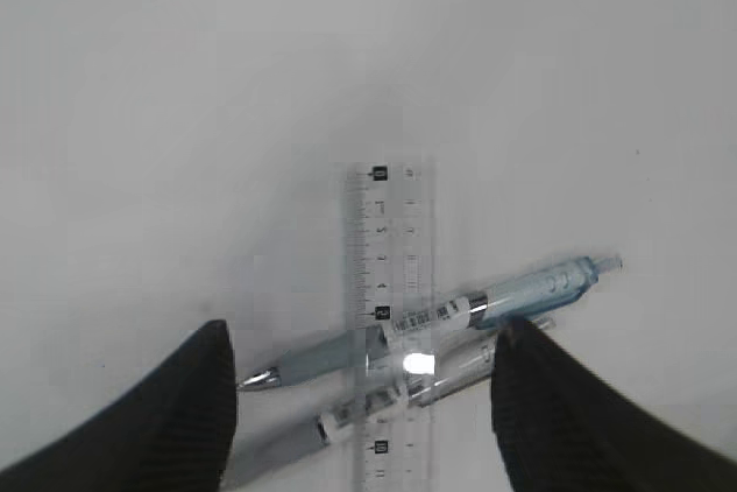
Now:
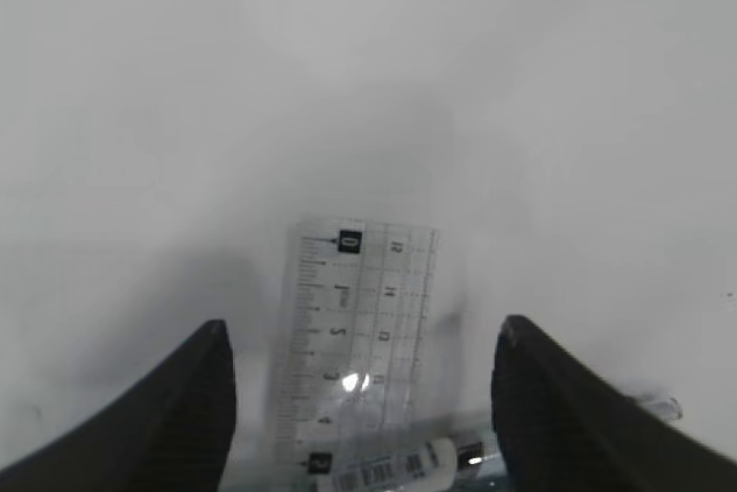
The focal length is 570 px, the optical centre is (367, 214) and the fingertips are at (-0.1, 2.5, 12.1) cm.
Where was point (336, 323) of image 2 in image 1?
[379, 224]
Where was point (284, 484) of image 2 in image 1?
[362, 328]
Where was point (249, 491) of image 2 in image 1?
[340, 339]
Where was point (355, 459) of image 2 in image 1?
[404, 311]
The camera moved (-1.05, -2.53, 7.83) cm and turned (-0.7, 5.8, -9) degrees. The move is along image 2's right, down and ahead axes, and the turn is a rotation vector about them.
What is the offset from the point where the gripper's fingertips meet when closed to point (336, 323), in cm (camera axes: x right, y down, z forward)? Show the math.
In image 1: (379, 224)
Lens distortion: small
Without the rotation = (379, 224) rotated by (0.7, -5.8, 9) degrees = (320, 214)
Parallax in y = 214 - 323 = -109 px
Pixels from centre = 214 - 214 = 0 px
Depth = (focal length * move down - pixels from centre * move ahead) / parallax = (570 * (-2.53) - 0 * 7.83) / (-109) = (-1442.1 - 0) / (-109) = -1442.1 / (-109) = 13.2 cm
Right of the camera = (x - centre x) * depth / focal length = (336 - 367) * 13.2 / 570 = -0.7 cm
Down from the camera = (y - centre y) * depth / focal length = (323 - 214) * 13.2 / 570 = 2.5 cm
From the fingertips = (right, down, depth) - fingertips = (-0.7, 2.5, 13.2) - (-0.1, 2.5, 12.1) = (-0.6, 0.0, 1.1) cm
Between the fingers? maybe
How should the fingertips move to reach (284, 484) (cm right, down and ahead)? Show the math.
In image 1: (362, 328)
Lens distortion: small
Without the rotation = (362, 328) rotated by (0.7, -5.8, 9) degrees = (287, 315)
Parallax in y = 315 - 484 = -169 px
Pixels from centre = 315 - 214 = 101 px
Depth = (focal length * move down - pixels from centre * move ahead) / parallax = (570 * (-2.53) - 101 * 7.83) / (-169) = (-1442.1 - 790.83) / (-169) = -2232.93 / (-169) = 13.2 cm
Right of the camera = (x - centre x) * depth / focal length = (284 - 367) * 13.2 / 570 = -1.9 cm
Down from the camera = (y - centre y) * depth / focal length = (484 - 214) * 13.2 / 570 = 6.3 cm
From the fingertips = (right, down, depth) - fingertips = (-1.9, 6.3, 13.2) - (-0.1, 2.5, 12.1) = (-1.8, 3.8, 1.1) cm
Between the fingers? no
